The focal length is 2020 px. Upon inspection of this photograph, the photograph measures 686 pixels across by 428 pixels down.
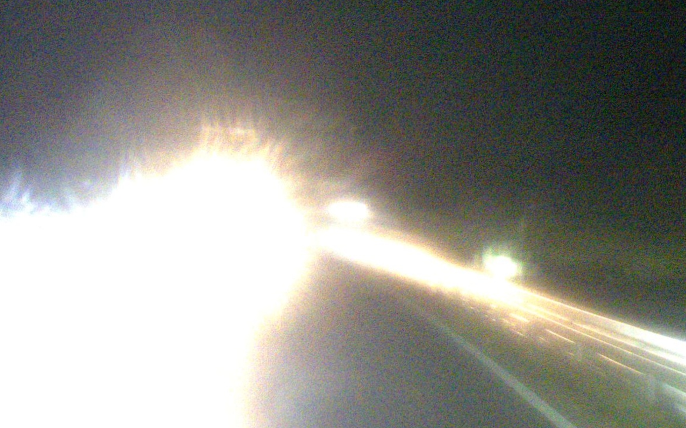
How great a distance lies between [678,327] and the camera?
22229 mm

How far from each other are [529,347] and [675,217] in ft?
44.7

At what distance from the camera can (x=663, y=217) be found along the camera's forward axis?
36306mm

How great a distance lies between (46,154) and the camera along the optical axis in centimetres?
5108

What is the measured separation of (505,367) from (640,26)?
122 feet

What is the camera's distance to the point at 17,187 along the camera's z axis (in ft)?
155

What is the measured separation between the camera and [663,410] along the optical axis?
14756 mm

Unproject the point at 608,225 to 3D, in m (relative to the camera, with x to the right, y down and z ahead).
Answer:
(5.42, 0.24, 40.99)

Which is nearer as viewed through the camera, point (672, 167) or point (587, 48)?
point (672, 167)

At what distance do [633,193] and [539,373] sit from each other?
2583 cm

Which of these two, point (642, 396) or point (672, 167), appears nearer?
point (642, 396)

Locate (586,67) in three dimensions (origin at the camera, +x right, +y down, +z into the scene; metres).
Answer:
(8.02, -4.79, 66.25)

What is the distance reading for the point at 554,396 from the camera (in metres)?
17.5

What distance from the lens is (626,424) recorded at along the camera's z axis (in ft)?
47.4

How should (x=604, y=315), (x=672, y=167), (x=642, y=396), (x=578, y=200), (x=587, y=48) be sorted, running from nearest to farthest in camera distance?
(x=642, y=396) < (x=604, y=315) < (x=672, y=167) < (x=578, y=200) < (x=587, y=48)

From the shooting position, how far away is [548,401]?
17.4 m

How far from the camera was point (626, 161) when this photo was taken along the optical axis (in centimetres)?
5206

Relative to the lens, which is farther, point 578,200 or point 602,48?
point 602,48

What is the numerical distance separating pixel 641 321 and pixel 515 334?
1610 millimetres

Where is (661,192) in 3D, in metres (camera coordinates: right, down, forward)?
(6.48, -0.43, 40.90)

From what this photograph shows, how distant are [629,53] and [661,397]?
42.8 m

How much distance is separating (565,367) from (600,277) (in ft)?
48.1

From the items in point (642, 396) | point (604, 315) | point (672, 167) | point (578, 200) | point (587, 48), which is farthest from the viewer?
point (587, 48)
